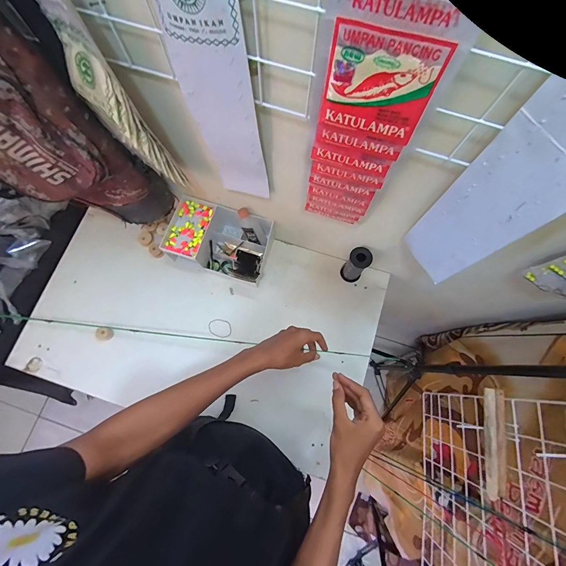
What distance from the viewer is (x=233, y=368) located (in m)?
0.476

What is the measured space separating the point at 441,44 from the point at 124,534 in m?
0.466

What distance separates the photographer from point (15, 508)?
22.8 centimetres

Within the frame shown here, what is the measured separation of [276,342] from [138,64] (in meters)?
0.451

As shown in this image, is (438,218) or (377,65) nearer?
(377,65)

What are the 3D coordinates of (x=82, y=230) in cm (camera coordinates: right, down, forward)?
(-52.9, -13.8, 79.4)

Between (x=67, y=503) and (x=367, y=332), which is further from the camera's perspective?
(x=367, y=332)

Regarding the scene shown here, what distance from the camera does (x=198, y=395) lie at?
0.444m

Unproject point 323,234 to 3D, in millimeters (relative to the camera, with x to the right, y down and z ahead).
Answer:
(92, -112, 692)

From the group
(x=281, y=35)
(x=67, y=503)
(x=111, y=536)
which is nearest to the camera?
(x=111, y=536)

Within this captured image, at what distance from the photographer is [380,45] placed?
0.255 m

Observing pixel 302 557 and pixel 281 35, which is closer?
pixel 281 35

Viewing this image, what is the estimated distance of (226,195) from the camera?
26.23 inches

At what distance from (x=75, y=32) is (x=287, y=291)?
0.561m

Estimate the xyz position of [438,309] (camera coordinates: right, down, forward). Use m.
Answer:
(0.540, 0.093, 1.048)

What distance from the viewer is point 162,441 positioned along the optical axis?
1.322 feet

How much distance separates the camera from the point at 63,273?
0.763 metres

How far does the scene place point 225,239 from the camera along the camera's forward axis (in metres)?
0.785

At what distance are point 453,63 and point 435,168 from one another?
16.1 cm

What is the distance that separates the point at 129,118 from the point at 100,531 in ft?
1.485

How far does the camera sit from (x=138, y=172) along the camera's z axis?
55.6 cm

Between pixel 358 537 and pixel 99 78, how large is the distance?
1.585m

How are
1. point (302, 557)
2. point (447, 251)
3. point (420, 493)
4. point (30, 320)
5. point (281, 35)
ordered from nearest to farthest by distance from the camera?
point (281, 35), point (302, 557), point (447, 251), point (30, 320), point (420, 493)
